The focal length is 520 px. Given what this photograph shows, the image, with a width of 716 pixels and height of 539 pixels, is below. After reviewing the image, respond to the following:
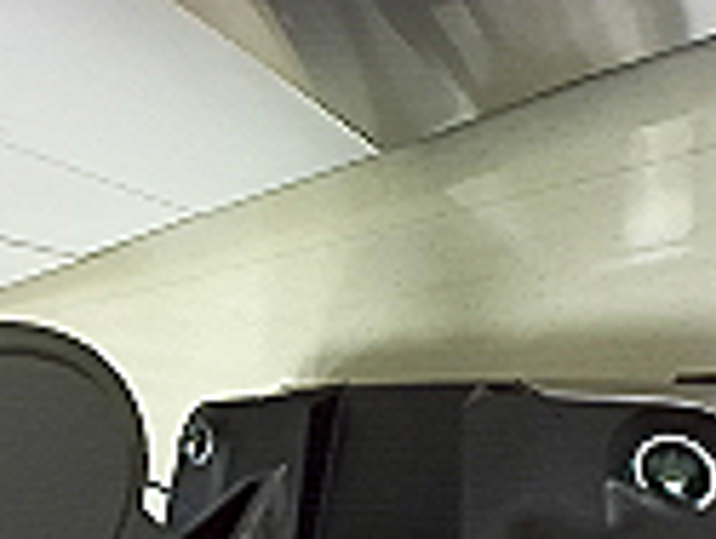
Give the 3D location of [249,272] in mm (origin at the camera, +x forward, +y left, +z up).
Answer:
(1129, 233, -6)

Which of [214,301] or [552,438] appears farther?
[214,301]

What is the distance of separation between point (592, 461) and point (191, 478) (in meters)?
0.503

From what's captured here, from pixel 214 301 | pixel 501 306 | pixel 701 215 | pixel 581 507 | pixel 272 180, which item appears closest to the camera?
pixel 581 507

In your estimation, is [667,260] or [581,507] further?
[667,260]

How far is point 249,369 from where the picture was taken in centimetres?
106.3

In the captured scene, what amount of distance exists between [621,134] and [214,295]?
2.871 ft

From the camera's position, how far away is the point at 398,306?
87.0 cm

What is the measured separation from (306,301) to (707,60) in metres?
0.739

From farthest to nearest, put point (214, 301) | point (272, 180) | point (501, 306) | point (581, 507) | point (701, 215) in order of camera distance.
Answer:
point (214, 301) > point (272, 180) > point (501, 306) > point (701, 215) > point (581, 507)

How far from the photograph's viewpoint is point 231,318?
44.48 inches

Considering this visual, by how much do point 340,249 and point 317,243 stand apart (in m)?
0.062

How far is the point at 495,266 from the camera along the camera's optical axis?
0.783 metres

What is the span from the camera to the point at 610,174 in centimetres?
71.1

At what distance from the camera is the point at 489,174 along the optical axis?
0.819m

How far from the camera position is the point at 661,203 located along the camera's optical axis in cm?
66.9

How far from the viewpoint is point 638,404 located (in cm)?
40.0

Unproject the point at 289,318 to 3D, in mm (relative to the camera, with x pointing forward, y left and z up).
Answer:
(1022, 133, -95)

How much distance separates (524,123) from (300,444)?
57.7 cm

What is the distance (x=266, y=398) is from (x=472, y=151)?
0.505 meters

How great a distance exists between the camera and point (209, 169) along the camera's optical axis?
896 millimetres

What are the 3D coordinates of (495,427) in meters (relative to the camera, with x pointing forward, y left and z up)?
(0.464, -0.125, -0.143)

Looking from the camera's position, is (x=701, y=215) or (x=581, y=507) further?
(x=701, y=215)
